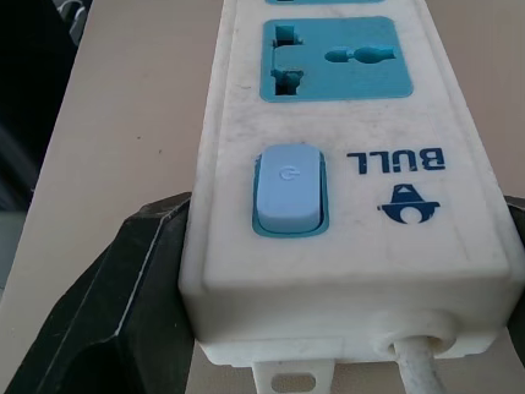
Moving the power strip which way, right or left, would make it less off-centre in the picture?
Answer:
left
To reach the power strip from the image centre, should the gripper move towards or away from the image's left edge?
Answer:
away from
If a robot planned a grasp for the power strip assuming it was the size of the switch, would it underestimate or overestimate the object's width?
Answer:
underestimate
